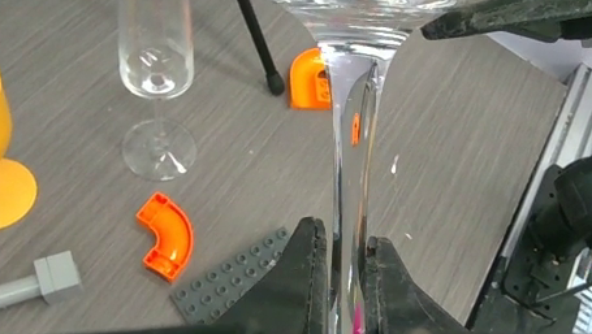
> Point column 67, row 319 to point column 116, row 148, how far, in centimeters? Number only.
17.6
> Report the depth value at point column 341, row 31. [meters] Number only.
0.104
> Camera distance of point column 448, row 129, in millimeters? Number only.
692
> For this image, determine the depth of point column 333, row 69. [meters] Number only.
0.108
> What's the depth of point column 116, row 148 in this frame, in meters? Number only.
0.600
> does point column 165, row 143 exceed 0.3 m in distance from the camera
yep
